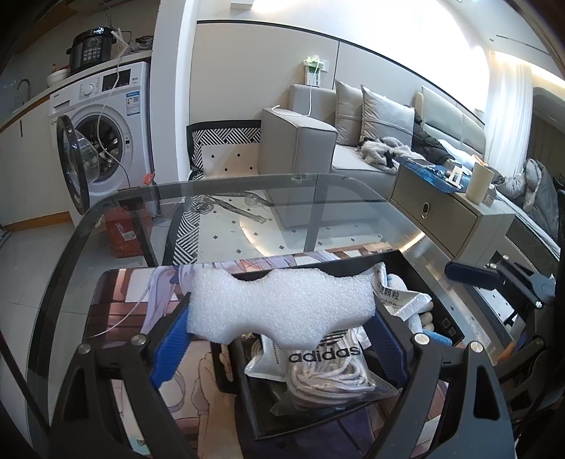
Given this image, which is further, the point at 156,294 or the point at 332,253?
the point at 332,253

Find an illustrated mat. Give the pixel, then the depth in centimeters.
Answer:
(120, 304), 19.0 centimeters

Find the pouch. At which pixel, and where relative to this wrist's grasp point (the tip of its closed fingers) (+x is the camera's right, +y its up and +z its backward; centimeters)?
(399, 298), offset (9.7, -1.8, -2.2)

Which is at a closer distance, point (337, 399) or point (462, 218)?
point (337, 399)

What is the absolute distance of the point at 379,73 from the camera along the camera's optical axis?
1.291 meters

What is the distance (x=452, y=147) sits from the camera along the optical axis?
1.444 m

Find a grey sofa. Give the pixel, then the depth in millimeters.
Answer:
(318, 141), 826 millimeters

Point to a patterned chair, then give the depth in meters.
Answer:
[222, 148], 1.452 meters

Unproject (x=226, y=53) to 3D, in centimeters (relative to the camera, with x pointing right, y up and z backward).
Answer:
(-36.2, 120.1, -103.0)

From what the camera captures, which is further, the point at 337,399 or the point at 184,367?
the point at 184,367

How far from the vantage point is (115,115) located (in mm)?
654

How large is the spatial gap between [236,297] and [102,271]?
0.258 m

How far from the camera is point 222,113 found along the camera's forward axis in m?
1.305

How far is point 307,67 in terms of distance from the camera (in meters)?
1.181

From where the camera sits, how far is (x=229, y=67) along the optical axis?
110.6 centimetres

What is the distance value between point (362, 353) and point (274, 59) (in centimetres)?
163.8

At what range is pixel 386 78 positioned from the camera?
1.326 meters

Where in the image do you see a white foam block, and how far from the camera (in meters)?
[281, 306], 0.094 meters

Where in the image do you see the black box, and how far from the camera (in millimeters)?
(448,320), 137 millimeters

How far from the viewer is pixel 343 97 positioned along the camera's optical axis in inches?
46.82

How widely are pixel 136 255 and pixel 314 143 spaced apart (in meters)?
0.779

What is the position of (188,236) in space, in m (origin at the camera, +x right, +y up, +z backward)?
(-0.144, -0.002, -0.315)

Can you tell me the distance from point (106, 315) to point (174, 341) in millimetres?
186
